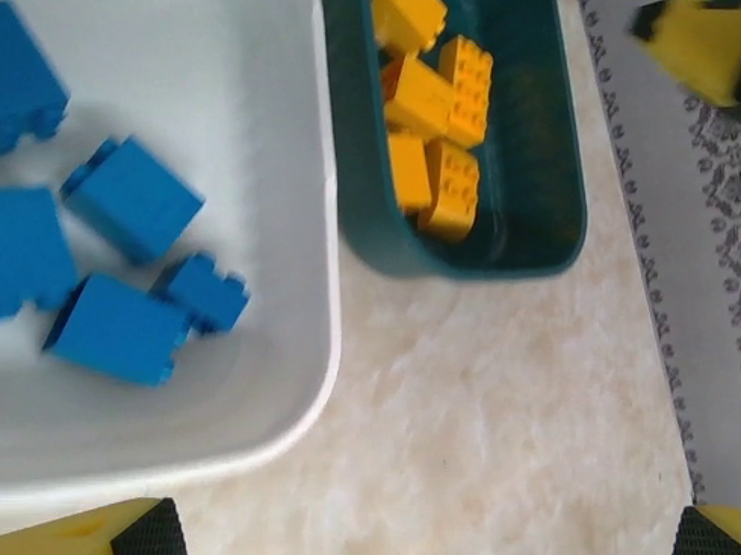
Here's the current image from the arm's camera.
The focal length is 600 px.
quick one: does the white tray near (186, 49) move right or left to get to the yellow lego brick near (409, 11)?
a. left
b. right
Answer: b
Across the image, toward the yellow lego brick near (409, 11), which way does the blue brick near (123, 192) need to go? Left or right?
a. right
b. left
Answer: a
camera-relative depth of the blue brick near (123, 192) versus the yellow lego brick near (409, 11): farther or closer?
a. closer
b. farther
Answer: a
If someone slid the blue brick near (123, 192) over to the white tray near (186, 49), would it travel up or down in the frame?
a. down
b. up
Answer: b
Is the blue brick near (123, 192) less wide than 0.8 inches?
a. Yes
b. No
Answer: b
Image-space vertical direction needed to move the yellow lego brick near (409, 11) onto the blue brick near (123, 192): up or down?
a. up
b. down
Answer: b
